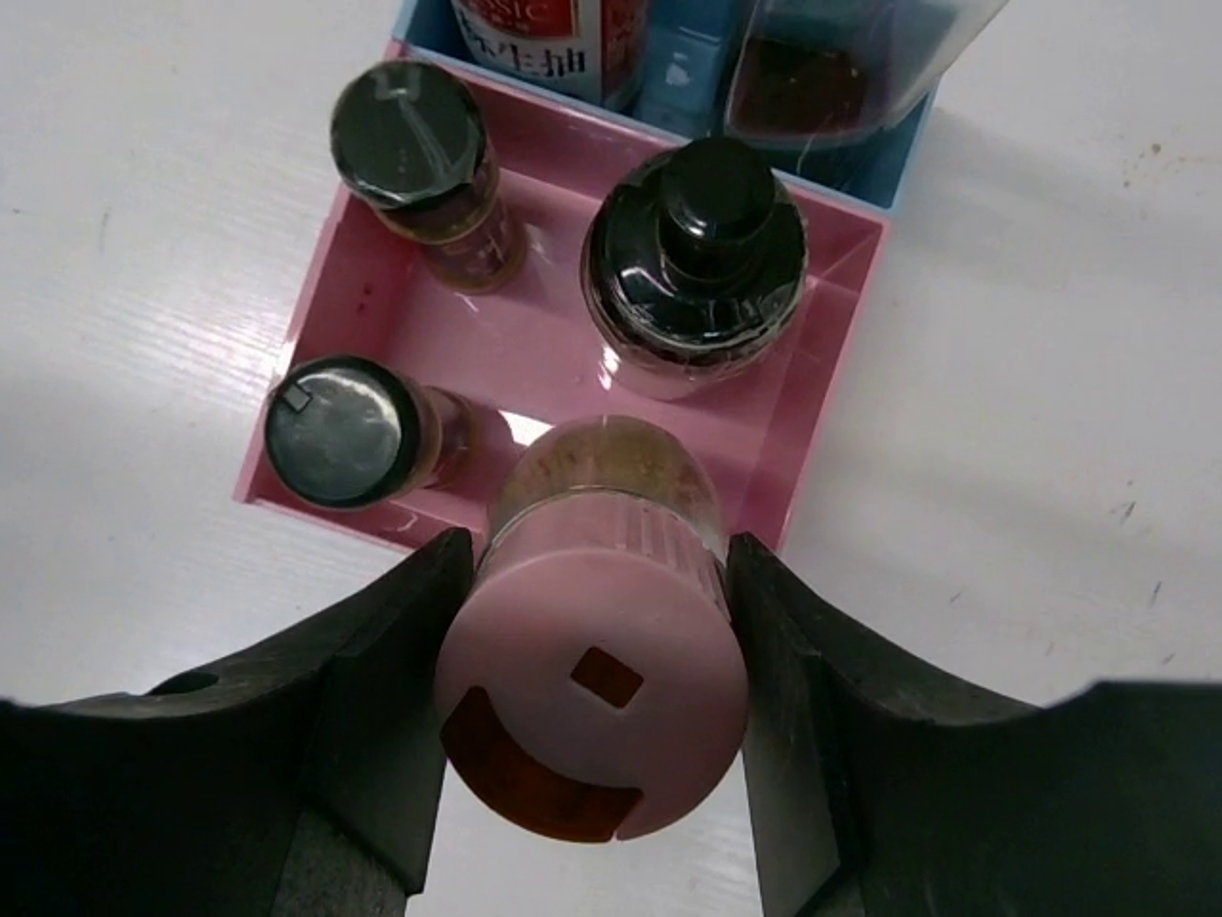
Q1. Quick check: width of the pale pink lid @ (592, 673)? Tell me briefly.
A1. Best guess: 43 mm.

Q2. dist the pale pink lid @ (592, 673) to the black-capped jar @ (413, 153)? Tell me briefly.
A2. Best guess: 150 mm.

Q3. Need to know the nearer one: the pale pink lid @ (592, 673) or the black-capped jar @ (413, 153). Tell me briefly.
A3. The pale pink lid is in front.

